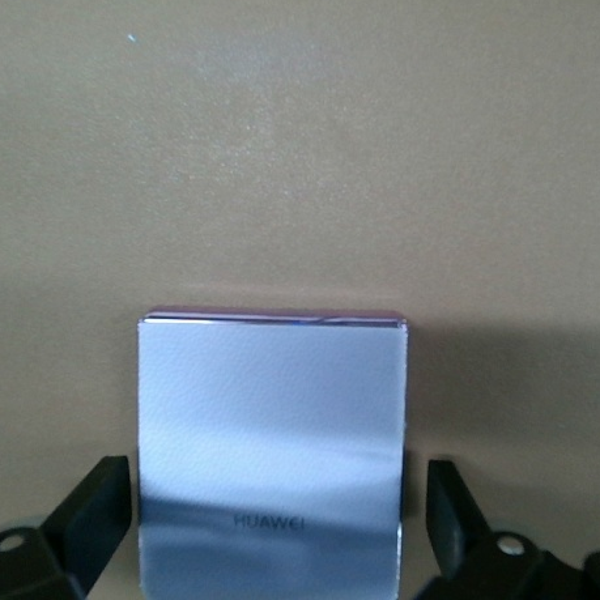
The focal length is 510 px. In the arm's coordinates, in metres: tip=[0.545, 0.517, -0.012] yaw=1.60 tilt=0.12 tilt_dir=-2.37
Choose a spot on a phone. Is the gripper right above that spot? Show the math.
Phone: pixel (272, 454)
Spot straight below the gripper: (283, 472)
Gap right in the picture: about 0.000 m
Gap up in the picture: about 0.014 m
Picture right, in the arm's axes = (cos(yaw), sin(yaw)) = (cos(1.60), sin(1.60)) = (-0.029, 1.000)
Picture up, in the arm's axes = (-sin(yaw), cos(yaw)) = (-1.000, -0.029)
Move = gap right * picture right + gap up * picture up = 0.000 * (-0.029, 1.000) + 0.014 * (-1.000, -0.029) = (-0.014, 0.000) m
Target = tip + move = (0.545, 0.517) + (-0.014, 0.000) = (0.531, 0.517) m
Distance to move = sqrt((-0.014)^2 + 0.000^2) = 0.014 m
Lined up (within 0.02 m)? 0.014 < 0.02, so yes
